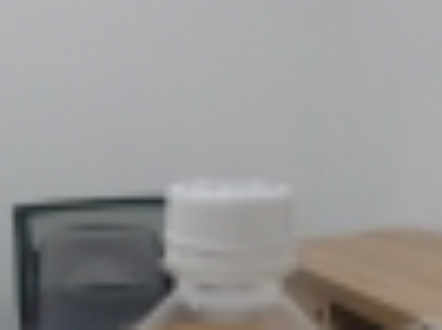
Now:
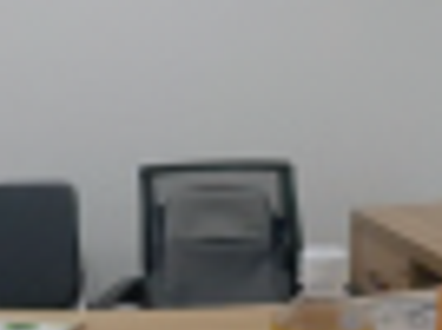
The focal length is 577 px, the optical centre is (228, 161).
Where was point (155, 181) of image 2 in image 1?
[29, 222]
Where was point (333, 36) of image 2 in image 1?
[227, 58]
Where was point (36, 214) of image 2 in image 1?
out of view
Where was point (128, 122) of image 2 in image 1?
[3, 157]
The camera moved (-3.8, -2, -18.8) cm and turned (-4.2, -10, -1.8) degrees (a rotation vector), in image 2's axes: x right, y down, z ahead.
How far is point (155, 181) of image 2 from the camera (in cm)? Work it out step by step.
Same point in image 1: (29, 222)
Lens distortion: too large to triangulate
Depth by eye: about 155.3 cm
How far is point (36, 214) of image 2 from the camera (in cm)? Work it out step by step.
Same point in image 1: out of view, so can't triangulate
Depth by eye: about 161.6 cm
